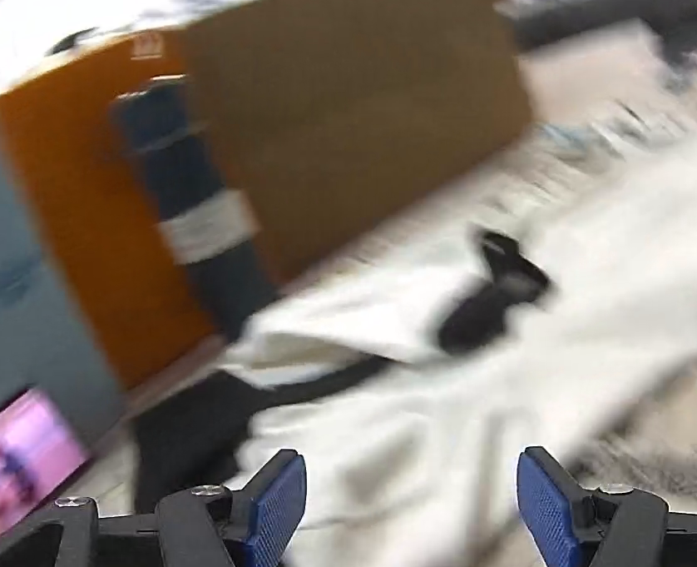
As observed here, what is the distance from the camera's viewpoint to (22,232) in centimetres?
41.7

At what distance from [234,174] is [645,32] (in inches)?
25.48

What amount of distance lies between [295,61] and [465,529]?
1.736 ft

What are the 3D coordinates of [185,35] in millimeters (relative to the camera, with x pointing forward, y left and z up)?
(548, 160, 237)

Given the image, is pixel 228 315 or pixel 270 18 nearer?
pixel 228 315

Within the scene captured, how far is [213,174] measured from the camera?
18.83 inches

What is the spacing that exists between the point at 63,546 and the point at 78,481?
353 millimetres

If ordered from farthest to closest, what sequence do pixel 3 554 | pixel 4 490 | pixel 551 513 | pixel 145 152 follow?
pixel 145 152
pixel 4 490
pixel 551 513
pixel 3 554

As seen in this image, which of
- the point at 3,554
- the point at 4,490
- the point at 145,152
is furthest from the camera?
the point at 145,152

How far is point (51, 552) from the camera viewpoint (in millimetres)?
82

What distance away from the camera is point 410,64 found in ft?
2.191

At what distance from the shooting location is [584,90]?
31.38 inches

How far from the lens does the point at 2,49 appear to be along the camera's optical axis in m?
3.373

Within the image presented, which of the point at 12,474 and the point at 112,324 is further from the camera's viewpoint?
the point at 112,324

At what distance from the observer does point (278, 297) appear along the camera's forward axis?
516 millimetres

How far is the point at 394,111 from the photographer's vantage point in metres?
0.665

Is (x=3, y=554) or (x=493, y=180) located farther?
(x=493, y=180)

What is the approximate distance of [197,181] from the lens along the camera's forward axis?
0.471m

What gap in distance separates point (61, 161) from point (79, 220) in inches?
2.07

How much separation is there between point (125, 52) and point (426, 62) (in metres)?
0.340

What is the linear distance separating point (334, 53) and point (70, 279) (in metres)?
0.349

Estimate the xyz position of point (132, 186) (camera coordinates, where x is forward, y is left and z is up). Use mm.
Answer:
(518, 191, 85)

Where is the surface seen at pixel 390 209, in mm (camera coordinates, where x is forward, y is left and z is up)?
(677, -45, 81)
